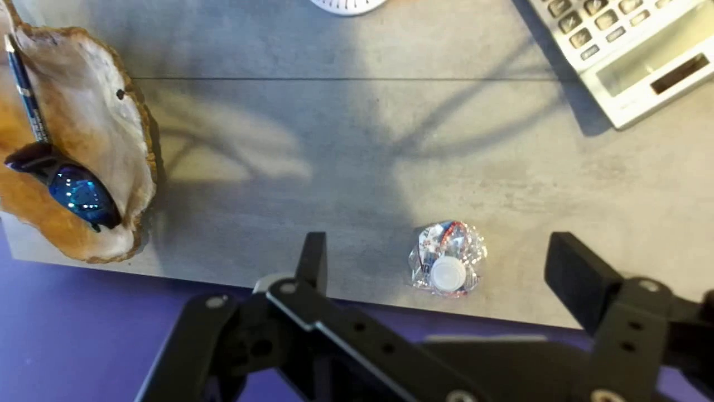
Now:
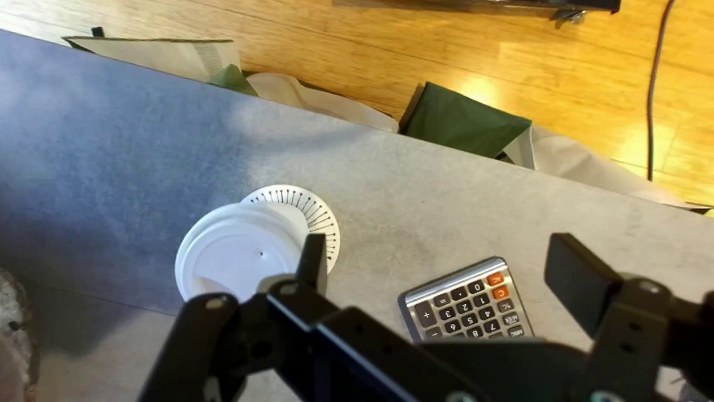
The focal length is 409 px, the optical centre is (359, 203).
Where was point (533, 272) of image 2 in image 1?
out of view
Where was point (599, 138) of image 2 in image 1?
out of view
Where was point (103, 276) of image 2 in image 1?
[189, 54]
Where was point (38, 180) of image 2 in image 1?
out of view
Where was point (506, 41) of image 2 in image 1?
out of view
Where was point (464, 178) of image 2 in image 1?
out of view
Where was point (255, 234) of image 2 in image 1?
out of view
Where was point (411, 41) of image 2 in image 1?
out of view
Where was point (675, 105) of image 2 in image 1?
out of view
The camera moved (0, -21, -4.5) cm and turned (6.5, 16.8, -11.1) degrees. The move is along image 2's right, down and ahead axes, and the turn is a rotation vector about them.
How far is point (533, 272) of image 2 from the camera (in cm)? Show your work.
In image 1: out of view, so can't triangulate
Depth by eye ≈ 39.4 cm
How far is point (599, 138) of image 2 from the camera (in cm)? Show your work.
In image 1: out of view, so can't triangulate
Depth by eye ≈ 113.8 cm
